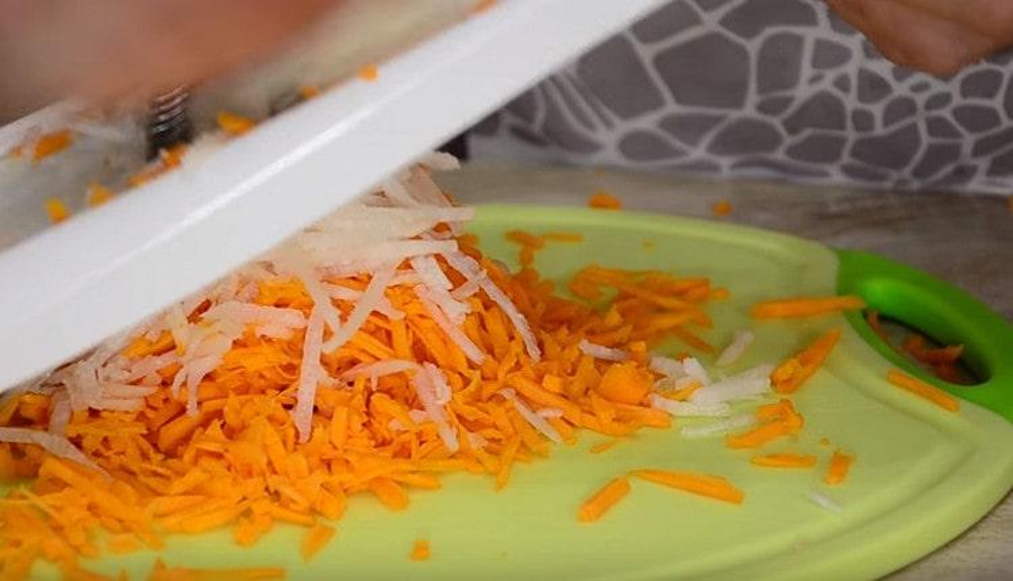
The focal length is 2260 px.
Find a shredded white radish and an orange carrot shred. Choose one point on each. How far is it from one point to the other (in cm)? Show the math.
Shredded white radish: pixel (309, 374), depth ≈ 57.0 cm
Orange carrot shred: pixel (694, 484), depth ≈ 55.9 cm
Gap across the image ≈ 10.0 cm
Depth gap = 57.0 − 55.9 = 1.1 cm
Straight-line distance = √(gap across the image² + depth gap²) = √(10.0² + 1.1²) = 10.1 cm
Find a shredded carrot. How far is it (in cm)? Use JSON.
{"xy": [805, 307], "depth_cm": 64.1}
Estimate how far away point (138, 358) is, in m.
0.580
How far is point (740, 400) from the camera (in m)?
0.597
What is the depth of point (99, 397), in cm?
57.4
